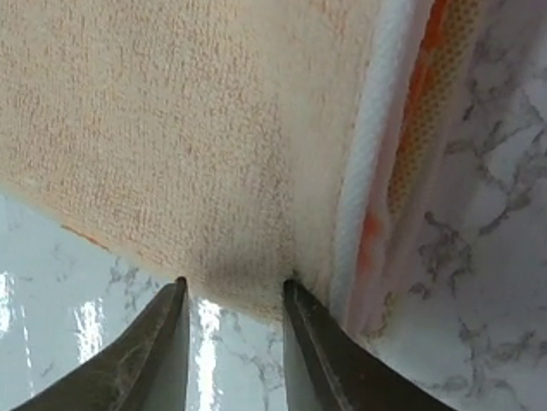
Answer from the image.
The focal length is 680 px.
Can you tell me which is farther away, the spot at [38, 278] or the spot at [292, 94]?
The spot at [38, 278]
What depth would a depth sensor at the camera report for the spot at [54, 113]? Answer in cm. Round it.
16 cm
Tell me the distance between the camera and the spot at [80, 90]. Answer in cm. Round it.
16 cm
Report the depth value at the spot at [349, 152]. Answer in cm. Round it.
12 cm
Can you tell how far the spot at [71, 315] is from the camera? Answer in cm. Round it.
21 cm
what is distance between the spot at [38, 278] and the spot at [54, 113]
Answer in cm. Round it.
8 cm
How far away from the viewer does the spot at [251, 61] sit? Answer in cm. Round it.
13 cm
